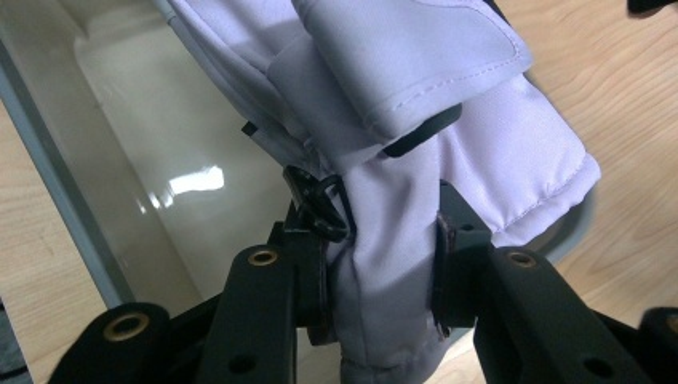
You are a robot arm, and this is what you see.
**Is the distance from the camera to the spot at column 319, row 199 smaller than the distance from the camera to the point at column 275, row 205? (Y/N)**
Y

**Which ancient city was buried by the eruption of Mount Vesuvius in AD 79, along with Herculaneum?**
The Roman city of Pompeii was buried by the eruption.

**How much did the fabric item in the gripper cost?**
Can't tell from the photo

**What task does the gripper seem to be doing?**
Picking up or placing a fabric item

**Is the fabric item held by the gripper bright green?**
No, it is a pale lavender-grey colour.

